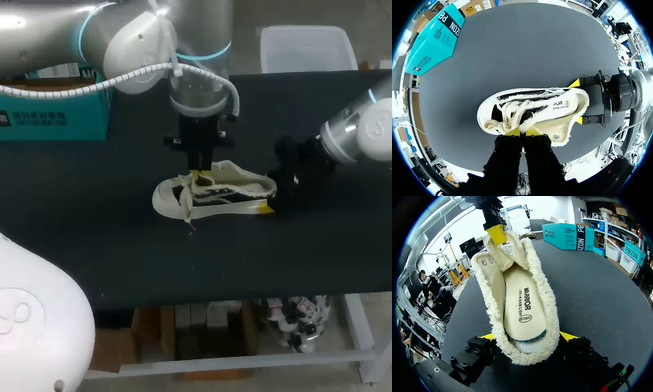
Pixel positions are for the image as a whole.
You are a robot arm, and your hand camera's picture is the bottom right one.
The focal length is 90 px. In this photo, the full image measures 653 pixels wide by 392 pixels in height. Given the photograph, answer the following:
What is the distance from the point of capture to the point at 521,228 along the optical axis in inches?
83.46

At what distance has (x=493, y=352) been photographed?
0.239 ft

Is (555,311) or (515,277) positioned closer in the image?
(555,311)

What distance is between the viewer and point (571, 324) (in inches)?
4.47

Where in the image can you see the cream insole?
(523,304)

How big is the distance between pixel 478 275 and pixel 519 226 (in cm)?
312.4

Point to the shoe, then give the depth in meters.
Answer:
[490,283], 0.098 meters

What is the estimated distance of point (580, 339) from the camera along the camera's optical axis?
0.209ft

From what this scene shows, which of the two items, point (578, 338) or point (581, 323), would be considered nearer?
point (578, 338)

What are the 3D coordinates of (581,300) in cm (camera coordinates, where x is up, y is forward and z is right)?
(0.0, 13.9, 10.0)

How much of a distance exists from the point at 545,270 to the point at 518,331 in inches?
7.43

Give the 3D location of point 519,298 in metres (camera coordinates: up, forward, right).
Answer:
(0.002, 0.114, -0.012)

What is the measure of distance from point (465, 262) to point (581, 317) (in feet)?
12.31

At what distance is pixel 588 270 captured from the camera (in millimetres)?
207

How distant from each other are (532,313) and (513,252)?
10.8 centimetres

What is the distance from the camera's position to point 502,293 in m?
0.12

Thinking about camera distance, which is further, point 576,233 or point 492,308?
point 576,233

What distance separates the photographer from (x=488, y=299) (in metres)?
0.08

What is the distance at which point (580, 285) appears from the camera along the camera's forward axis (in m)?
0.17
